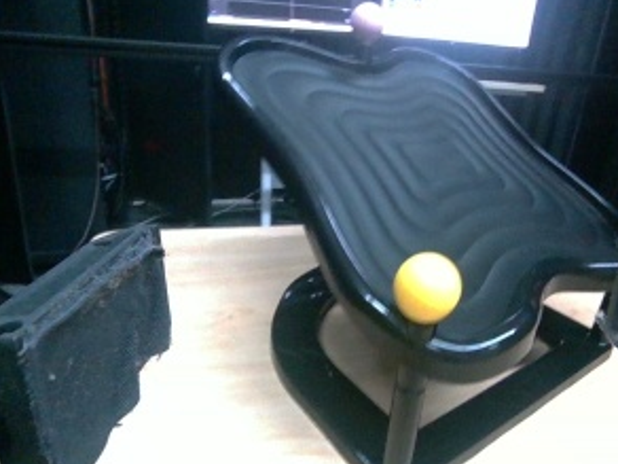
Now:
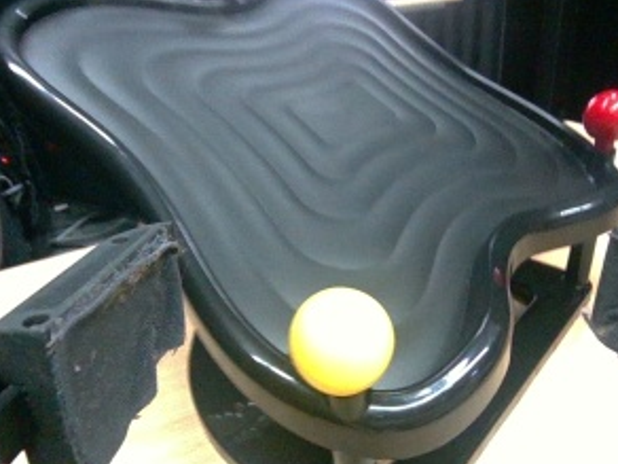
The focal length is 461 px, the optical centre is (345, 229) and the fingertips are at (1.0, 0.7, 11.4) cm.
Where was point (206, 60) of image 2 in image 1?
[345, 101]
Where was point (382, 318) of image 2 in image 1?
[455, 277]
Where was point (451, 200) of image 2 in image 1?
[508, 237]
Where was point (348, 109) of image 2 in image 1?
[441, 156]
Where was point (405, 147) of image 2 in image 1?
[479, 193]
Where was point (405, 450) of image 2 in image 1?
[448, 375]
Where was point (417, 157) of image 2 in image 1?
[487, 202]
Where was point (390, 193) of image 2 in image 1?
[463, 222]
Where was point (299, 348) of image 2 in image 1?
[401, 284]
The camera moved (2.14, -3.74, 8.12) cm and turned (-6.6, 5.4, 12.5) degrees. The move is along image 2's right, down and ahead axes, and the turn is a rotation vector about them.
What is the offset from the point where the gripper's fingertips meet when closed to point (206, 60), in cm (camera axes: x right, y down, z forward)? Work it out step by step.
Same point in image 1: (345, 101)
Lens distortion: small
With the camera's turn undone = (345, 101) rotated by (6.6, -5.4, -12.5) degrees = (266, 49)
Parallax in x = 266 - 206 = 60 px
Pixels from centre = 266 - 345 = -79 px
Depth = (focal length * move right - pixels from centre * move ahead) / parallax = (461 * 2.14 - (-79) * 8.12) / 60 = (986.54 - (-641.48)) / 60 = 1628.02 / 60 = 27.1 cm
Right of the camera = (x - centre x) * depth / focal length = (206 - 345) * 27.1 / 461 = -8.2 cm
Down from the camera = (y - centre y) * depth / focal length = (60 - 229) * 27.1 / 461 = -9.9 cm
Offset = (right, down, depth) - fingertips = (-8.2, -9.9, 27.1) - (1.0, 0.7, 11.4) = (-9.2, -10.6, 15.7) cm
Between the fingers? no
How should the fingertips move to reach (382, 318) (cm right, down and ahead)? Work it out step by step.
Same point in image 1: (455, 277)
Lens distortion: small
With the camera's turn undone = (455, 277) rotated by (6.6, -5.4, -12.5) degrees = (412, 204)
Parallax in y = 204 - 318 = -114 px
Pixels from centre = 204 - 229 = -25 px
Depth = (focal length * move down - pixels from centre * move ahead) / parallax = (461 * (-3.74) - (-25) * 8.12) / (-114) = (-1724.14 - (-203)) / (-114) = -1521.14 / (-114) = 13.3 cm
Right of the camera = (x - centre x) * depth / focal length = (382 - 345) * 13.3 / 461 = 1.1 cm
Down from the camera = (y - centre y) * depth / focal length = (318 - 229) * 13.3 / 461 = 2.6 cm
Offset = (right, down, depth) - fingertips = (1.1, 2.6, 13.3) - (1.0, 0.7, 11.4) = (0.1, 1.9, 1.9) cm
Between the fingers? no
